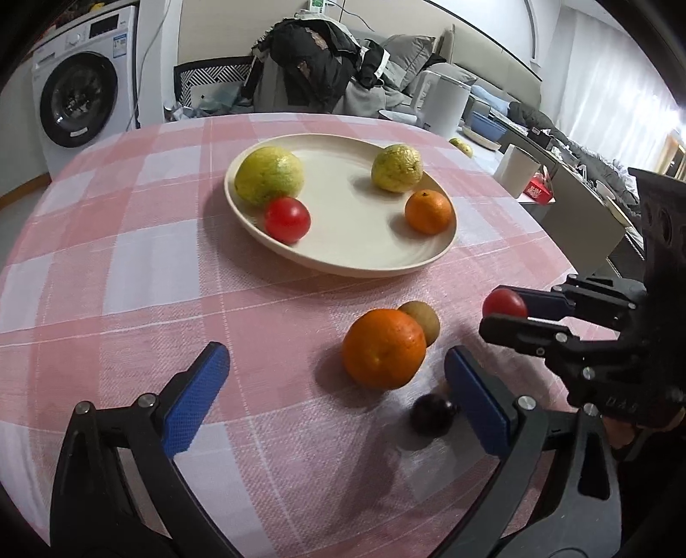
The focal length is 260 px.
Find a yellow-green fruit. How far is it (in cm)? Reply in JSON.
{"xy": [270, 173], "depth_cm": 16.6}
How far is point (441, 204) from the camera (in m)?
0.198
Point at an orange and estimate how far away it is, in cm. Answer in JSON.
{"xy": [384, 345], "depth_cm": 11.1}
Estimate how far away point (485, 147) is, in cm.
90.9
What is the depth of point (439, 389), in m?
0.134
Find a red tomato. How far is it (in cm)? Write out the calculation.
Position in the image: (287, 217)
Edge pixels: (270, 203), (302, 236)
Apparent span = √((302 − 270)² + (236 − 203)²) = 46 px
Physical span ≈ 3.1 cm
Distance = focal length × physical span / apparent span = 260 × 3.1 / 46 = 17.5 cm
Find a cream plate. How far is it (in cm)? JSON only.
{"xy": [360, 233], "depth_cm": 20.4}
